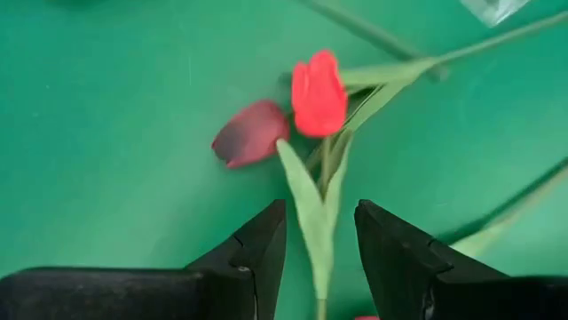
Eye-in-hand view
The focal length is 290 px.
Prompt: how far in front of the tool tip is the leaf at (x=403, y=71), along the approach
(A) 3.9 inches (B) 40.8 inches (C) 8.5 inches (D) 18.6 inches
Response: A

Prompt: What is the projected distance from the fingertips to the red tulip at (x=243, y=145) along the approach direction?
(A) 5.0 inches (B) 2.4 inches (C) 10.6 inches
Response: B

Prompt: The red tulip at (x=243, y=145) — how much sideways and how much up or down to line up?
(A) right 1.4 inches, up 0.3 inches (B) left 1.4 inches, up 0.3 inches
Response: B

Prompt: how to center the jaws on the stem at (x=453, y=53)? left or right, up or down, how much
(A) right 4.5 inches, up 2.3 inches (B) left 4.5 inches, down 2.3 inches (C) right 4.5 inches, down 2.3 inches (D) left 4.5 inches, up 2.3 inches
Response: A

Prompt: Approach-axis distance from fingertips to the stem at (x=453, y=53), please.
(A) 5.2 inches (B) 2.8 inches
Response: A

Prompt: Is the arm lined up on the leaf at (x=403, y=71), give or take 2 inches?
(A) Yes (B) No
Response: B

